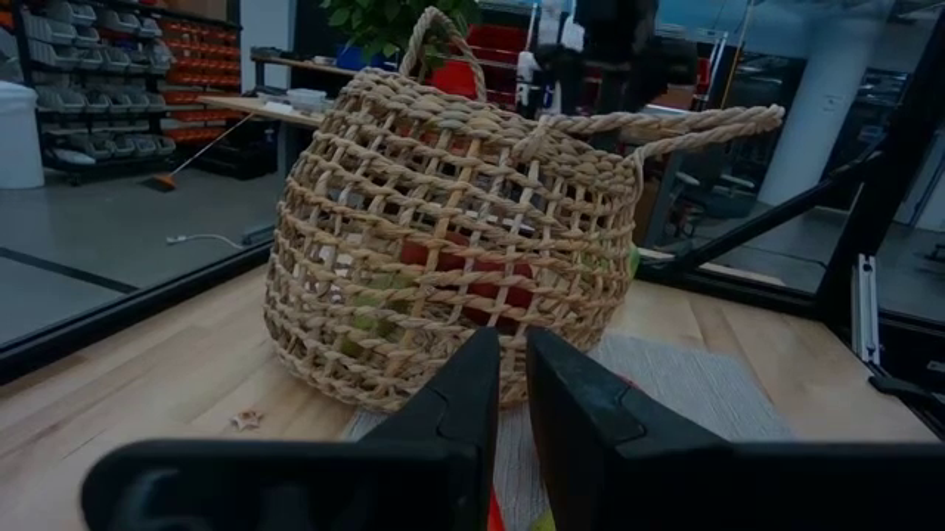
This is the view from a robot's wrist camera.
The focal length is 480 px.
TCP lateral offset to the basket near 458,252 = Left 2.1 centimetres
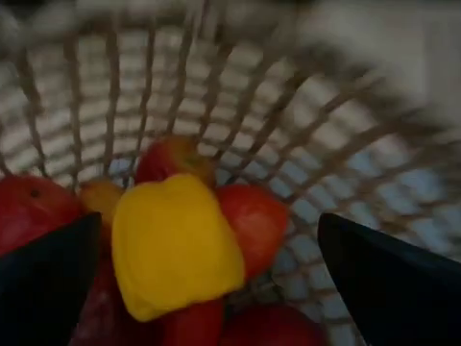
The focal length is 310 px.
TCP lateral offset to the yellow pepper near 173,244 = Left 1.7 centimetres
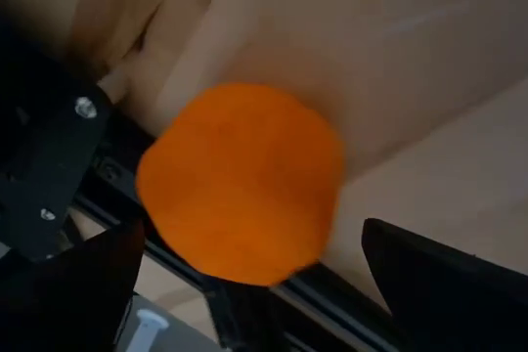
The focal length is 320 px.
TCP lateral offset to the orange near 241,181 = Left 0.6 centimetres
